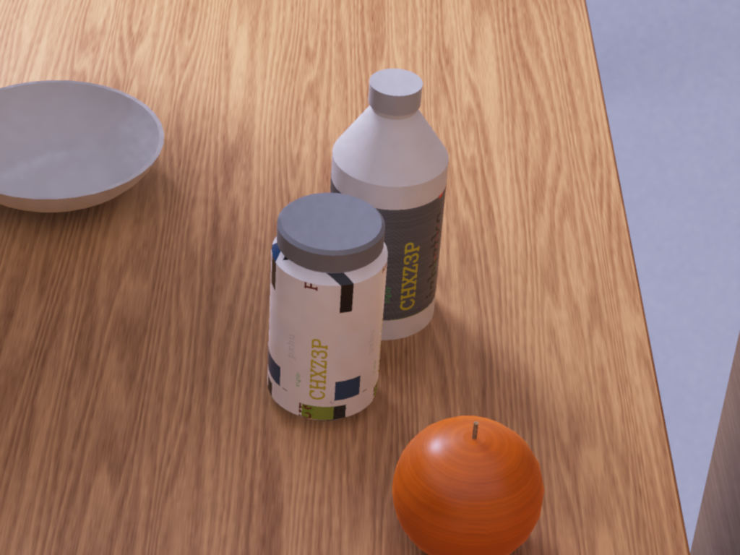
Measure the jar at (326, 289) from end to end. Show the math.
Real size ≈ 12.8 cm
Edges: (316, 420), (334, 193)
Size in the image = √((334 - 316)² + (420 - 193)²) = 228 px
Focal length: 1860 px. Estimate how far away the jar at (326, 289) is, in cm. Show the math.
Distance from the camera = focal length · real size / size in the image = 1860 · 12.8 / 228 = 104.4 cm
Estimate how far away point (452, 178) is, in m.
1.257
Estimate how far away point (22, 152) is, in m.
1.246
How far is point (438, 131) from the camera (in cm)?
130.4
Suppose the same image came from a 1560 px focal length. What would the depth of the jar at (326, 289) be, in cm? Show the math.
Distance from the camera = focal length · real size / size in the image = 1560 · 12.8 / 228 = 87.6 cm
